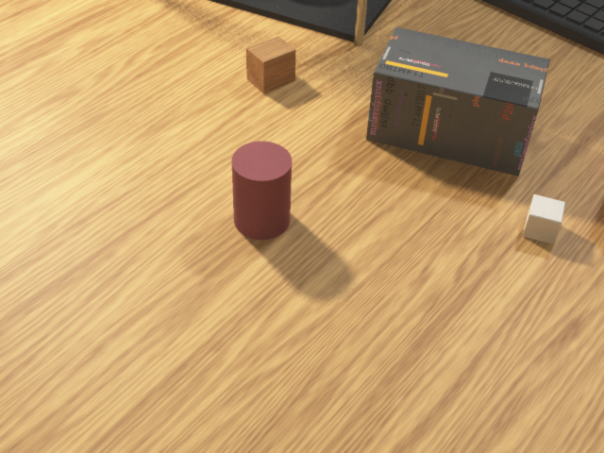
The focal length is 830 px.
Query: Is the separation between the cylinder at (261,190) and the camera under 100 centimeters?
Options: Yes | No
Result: Yes
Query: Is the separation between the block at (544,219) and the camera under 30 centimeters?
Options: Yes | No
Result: No
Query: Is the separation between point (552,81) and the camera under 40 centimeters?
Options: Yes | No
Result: No
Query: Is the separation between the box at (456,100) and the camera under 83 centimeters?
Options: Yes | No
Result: Yes
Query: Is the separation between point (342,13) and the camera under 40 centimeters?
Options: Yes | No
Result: No
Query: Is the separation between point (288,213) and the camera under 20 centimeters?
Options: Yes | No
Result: No
